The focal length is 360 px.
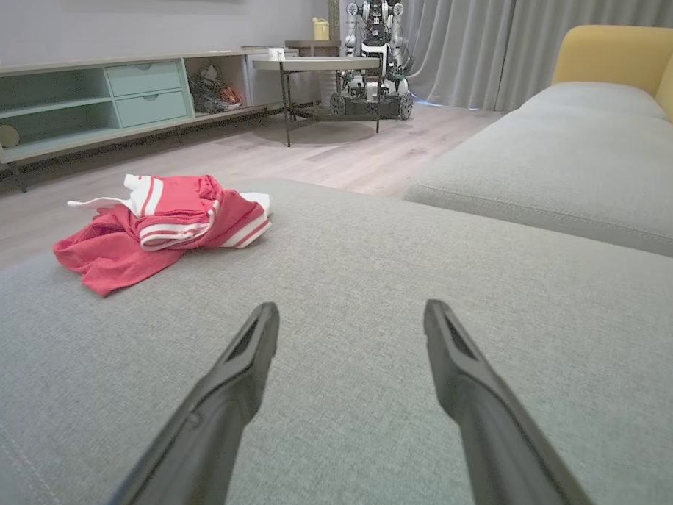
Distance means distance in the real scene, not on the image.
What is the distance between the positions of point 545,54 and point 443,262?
357.8 cm

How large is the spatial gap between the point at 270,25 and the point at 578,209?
3.059 metres

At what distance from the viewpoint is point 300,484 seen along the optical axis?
0.615 feet

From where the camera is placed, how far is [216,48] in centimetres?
258.8

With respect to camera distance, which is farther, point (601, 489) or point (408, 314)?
point (408, 314)

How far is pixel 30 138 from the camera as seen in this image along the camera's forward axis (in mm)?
1829

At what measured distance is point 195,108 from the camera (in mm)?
2406

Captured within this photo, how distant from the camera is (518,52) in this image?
3.126 meters

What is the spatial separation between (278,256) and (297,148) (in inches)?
78.57

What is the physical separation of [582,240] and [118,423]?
0.440 m

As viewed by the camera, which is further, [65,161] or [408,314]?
[65,161]

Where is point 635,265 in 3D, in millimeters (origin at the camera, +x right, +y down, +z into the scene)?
(280, 13, 332)

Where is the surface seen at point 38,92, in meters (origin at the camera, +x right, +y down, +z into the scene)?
(-1.499, -0.804, 1.823)

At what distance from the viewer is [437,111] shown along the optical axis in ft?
10.795

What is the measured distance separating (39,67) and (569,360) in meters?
2.109

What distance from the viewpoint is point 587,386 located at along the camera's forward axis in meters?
0.216

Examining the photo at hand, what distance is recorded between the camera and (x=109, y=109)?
1956 millimetres

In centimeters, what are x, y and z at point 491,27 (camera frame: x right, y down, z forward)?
(137.2, -198.8, 316.2)

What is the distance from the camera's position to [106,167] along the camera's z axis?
2.036m

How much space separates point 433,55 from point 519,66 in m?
0.809

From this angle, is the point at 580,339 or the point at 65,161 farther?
the point at 65,161

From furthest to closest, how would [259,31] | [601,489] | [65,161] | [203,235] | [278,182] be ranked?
[259,31]
[65,161]
[278,182]
[203,235]
[601,489]

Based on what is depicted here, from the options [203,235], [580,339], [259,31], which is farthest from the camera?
[259,31]
